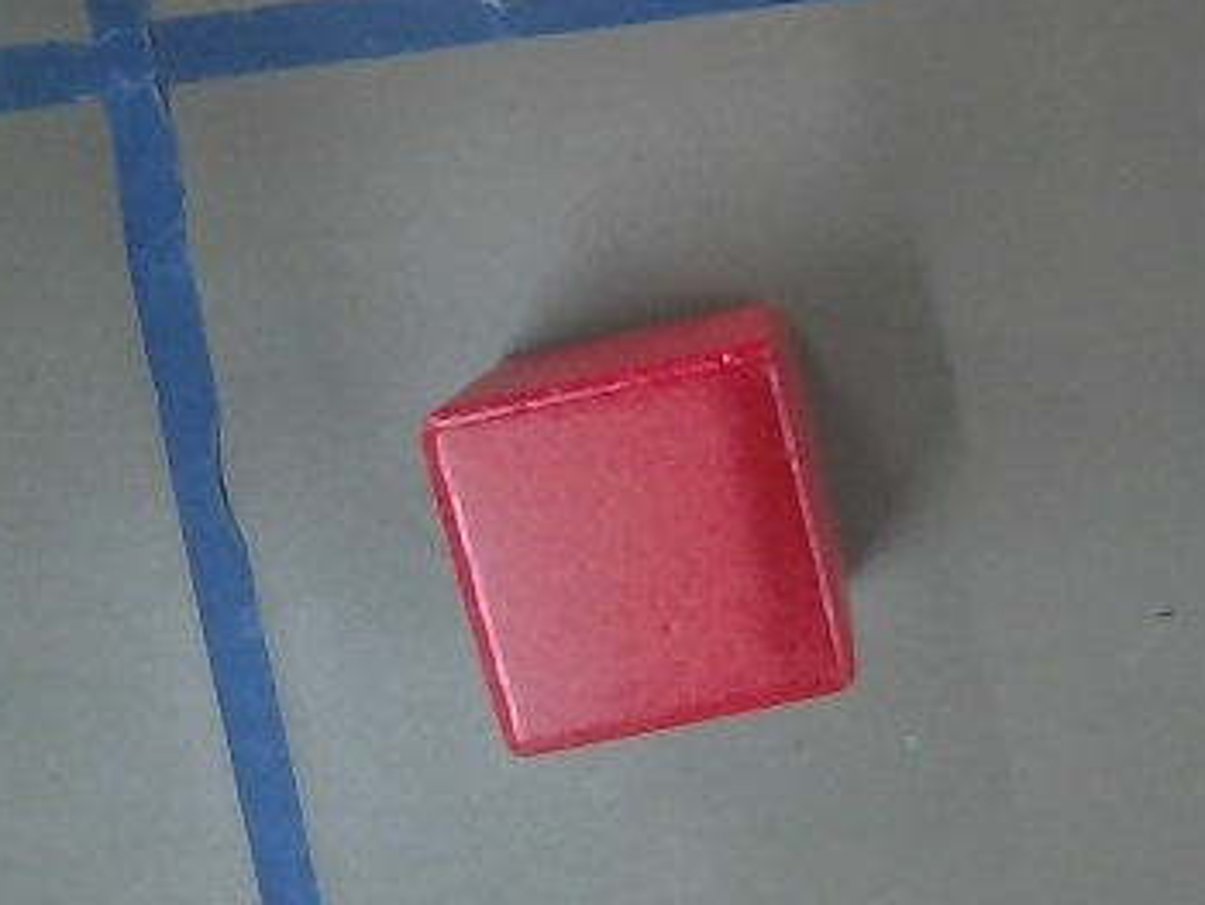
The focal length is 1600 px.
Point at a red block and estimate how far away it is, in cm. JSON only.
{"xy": [645, 528], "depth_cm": 20.7}
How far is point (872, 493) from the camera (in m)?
0.259
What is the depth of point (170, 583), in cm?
26.3
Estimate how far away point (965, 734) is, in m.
0.268
